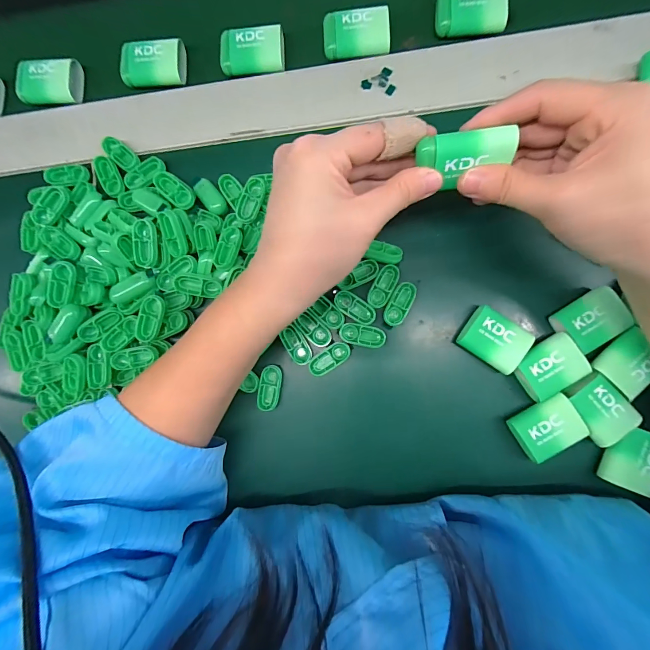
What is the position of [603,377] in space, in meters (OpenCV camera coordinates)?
(0.192, 0.036, 0.238)

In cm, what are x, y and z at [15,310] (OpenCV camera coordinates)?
(-24.0, -1.1, 26.5)

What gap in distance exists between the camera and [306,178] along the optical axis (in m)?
0.17

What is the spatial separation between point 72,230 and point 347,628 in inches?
12.67

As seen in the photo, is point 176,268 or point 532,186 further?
point 176,268

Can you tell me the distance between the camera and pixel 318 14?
58.6 cm

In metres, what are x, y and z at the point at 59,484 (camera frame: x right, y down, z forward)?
(-0.152, 0.091, 0.197)

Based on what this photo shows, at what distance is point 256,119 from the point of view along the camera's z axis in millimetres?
284

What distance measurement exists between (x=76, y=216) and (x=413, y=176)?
0.26 m

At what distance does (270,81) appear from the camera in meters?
0.28

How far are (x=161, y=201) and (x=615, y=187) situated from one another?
0.28 m

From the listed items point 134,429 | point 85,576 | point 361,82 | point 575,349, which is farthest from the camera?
point 361,82

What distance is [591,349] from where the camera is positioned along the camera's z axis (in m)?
0.24

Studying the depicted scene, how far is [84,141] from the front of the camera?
30.2 cm

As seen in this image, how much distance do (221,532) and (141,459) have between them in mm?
72

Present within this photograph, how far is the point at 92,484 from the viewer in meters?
0.20

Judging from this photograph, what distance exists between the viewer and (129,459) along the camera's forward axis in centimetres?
19.7

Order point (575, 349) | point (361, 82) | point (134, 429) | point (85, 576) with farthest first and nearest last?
point (361, 82)
point (575, 349)
point (134, 429)
point (85, 576)

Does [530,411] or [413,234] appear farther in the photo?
[413,234]

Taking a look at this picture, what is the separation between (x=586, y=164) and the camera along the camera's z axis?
0.547 feet

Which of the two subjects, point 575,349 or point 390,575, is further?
point 575,349

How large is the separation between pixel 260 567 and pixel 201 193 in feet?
0.83

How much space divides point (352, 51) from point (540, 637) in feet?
1.27
